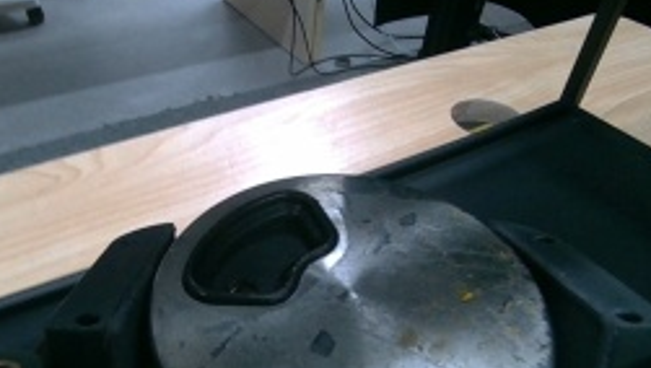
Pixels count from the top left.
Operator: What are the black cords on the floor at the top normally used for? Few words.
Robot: Carrying power or data
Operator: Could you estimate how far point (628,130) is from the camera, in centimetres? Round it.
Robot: 43
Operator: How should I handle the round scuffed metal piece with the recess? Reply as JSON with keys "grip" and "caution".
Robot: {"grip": "hold firmly by the outer rim", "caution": "could be heavy, so lift slowly and don't drop it"}
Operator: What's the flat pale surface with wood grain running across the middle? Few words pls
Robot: A wooden tabletop
